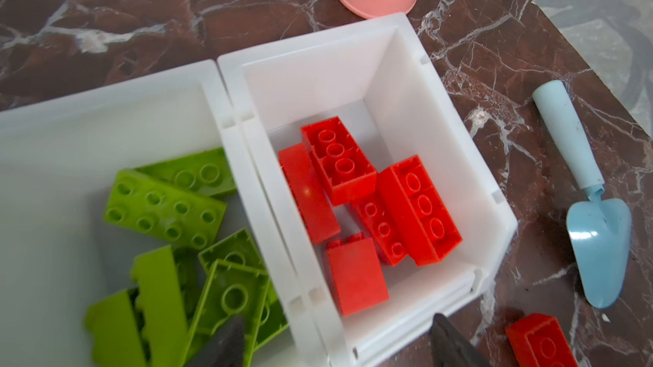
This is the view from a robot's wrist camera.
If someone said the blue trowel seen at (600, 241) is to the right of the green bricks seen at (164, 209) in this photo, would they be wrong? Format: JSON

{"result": "no"}

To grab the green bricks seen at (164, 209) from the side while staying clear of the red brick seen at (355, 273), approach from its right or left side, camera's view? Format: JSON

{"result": "left"}

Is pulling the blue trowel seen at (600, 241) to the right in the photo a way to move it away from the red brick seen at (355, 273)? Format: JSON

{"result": "yes"}

